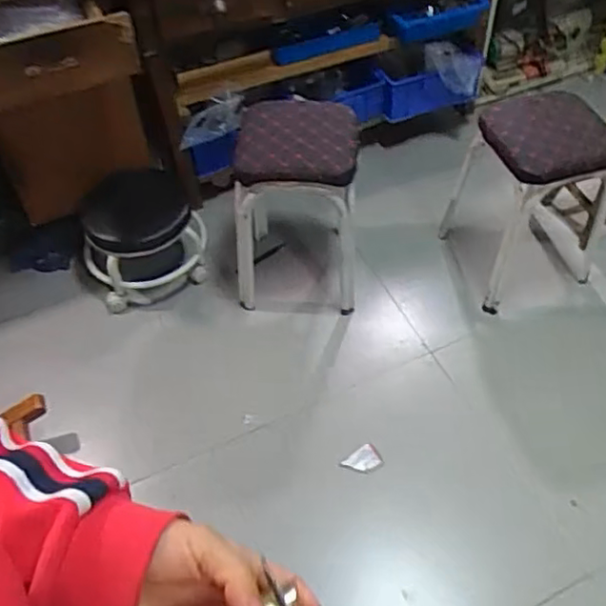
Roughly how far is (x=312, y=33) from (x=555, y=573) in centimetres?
142.1

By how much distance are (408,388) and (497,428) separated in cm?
22.1

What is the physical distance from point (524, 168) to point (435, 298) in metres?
0.448

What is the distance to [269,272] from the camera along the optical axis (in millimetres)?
1735

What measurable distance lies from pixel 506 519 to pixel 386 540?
254 mm

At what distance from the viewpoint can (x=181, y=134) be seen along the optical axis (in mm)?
1666

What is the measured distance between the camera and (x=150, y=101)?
5.223 ft

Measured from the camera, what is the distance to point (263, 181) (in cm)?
134.4

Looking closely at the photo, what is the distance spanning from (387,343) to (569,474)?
0.507 meters

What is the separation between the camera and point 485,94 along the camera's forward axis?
87.14 inches

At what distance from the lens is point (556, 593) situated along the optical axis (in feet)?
4.096

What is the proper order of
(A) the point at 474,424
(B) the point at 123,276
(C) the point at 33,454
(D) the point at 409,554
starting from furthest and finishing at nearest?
(B) the point at 123,276 > (A) the point at 474,424 > (D) the point at 409,554 > (C) the point at 33,454

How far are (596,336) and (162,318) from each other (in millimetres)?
1113

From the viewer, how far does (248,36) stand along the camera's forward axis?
5.268ft

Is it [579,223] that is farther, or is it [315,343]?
[579,223]

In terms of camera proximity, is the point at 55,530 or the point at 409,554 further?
the point at 409,554

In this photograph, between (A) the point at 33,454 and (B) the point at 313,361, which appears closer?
(A) the point at 33,454

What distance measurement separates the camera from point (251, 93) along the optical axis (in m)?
1.673

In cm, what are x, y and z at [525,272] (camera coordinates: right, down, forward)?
(63.1, -8.6, 175.7)

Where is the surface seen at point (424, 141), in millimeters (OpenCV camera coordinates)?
(395, -525, 2003)

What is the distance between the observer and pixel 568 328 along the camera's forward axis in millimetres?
1633

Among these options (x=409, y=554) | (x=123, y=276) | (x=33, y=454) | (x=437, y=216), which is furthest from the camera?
(x=437, y=216)

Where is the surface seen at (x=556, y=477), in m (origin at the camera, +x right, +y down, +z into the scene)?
(0.552, 0.378, 1.370)
